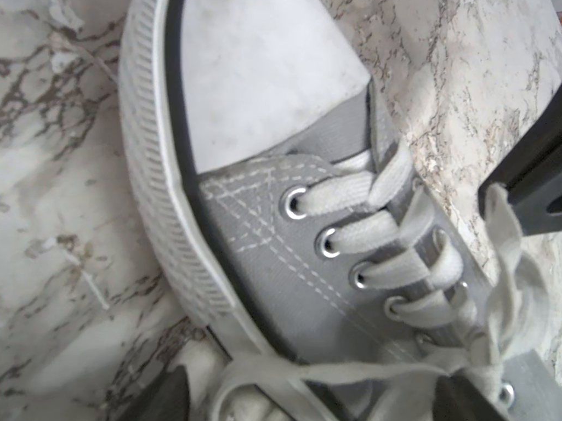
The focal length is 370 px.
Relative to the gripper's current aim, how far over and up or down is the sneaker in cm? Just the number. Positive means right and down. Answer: (0.1, -2.4)
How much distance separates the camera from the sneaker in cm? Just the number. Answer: 10.2
